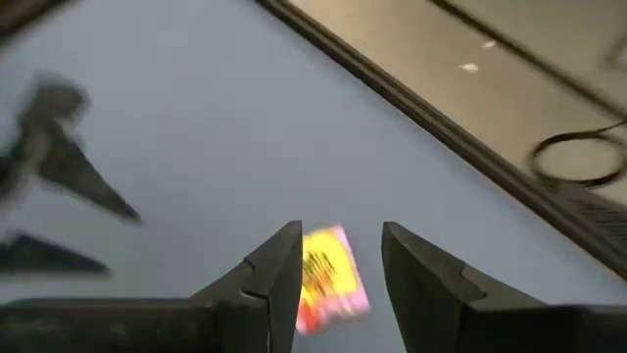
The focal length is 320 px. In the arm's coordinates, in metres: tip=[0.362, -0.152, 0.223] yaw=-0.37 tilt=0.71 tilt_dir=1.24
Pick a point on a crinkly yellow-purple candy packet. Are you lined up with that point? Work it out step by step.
Crinkly yellow-purple candy packet: at (334, 298)
Spot straight below the gripper: (334, 273)
Error right in the image ≈ 0.000 m
Error up in the image ≈ -0.024 m
Image right, in the arm's axes = (cos(yaw), sin(yaw)) = (cos(-0.37), sin(-0.37)) = (0.932, -0.362)
Image up, in the arm's axes = (-sin(yaw), cos(yaw)) = (0.362, 0.932)
Move = error right · image right + error up · image up = 0.000 · (0.932, -0.362) + (-0.024) · (0.362, 0.932) = (-0.009, -0.022) m
Target = tip + move = (0.362, -0.152) + (-0.009, -0.022) = (0.353, -0.174) m
Length of the move = √((-0.009)² + (-0.022)²) = 0.024 m
Lined up (within 0.02 m)? 0.024 ≥ 0.02, so no
